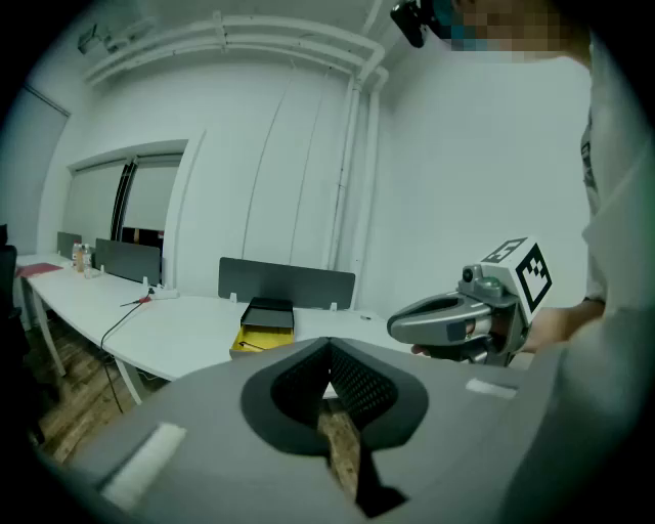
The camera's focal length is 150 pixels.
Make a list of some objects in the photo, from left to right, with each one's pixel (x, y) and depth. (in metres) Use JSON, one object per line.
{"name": "yellow and black box", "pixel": [266, 324], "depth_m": 0.536}
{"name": "gray desk divider", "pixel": [305, 288], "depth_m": 0.900}

